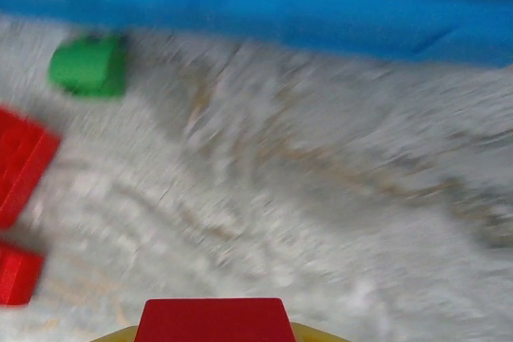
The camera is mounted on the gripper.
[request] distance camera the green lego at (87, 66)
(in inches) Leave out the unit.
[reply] 7.6
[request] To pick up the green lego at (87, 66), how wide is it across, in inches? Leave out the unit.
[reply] 1.6
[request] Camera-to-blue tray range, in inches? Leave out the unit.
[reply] 6.2
